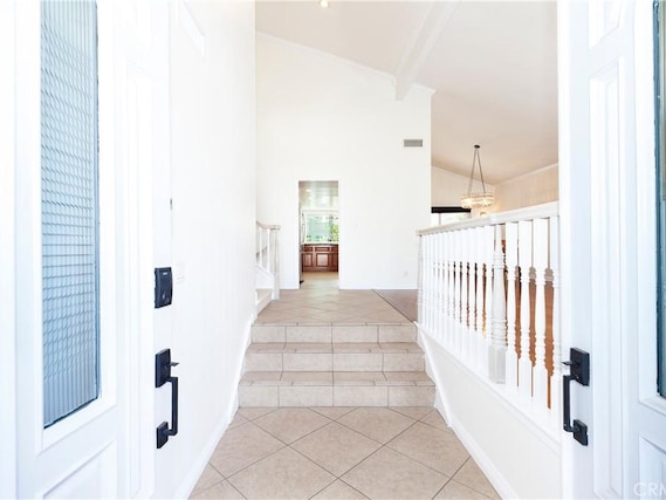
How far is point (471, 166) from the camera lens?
29.6ft

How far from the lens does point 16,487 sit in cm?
46

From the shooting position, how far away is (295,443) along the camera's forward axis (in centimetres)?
202

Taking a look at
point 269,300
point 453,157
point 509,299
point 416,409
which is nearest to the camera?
point 509,299

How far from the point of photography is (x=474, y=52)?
4.16 m

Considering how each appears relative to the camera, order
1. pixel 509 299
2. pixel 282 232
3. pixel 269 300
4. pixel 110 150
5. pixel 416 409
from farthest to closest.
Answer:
pixel 282 232
pixel 269 300
pixel 416 409
pixel 509 299
pixel 110 150

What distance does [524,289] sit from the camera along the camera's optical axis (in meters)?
1.54

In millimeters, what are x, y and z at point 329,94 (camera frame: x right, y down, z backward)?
(-69, -2721, -5633)

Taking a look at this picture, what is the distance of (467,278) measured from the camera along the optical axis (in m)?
2.23

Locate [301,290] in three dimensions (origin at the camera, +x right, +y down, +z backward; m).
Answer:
(-0.56, 0.71, -5.59)

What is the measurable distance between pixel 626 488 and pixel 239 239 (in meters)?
2.34

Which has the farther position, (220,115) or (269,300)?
(269,300)

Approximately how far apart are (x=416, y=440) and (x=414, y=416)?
315mm

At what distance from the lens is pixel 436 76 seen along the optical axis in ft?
16.5

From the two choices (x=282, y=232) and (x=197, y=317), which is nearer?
(x=197, y=317)

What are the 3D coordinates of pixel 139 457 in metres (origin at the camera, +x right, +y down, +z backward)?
(-0.47, 0.50, -0.76)

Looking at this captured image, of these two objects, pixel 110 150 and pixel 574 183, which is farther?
pixel 574 183

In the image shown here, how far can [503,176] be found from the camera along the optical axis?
30.0 ft

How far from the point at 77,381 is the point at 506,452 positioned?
5.95ft

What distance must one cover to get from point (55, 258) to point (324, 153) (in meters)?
5.38

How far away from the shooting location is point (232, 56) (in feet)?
7.69

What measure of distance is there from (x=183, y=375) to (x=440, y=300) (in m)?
1.82

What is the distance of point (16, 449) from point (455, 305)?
218cm
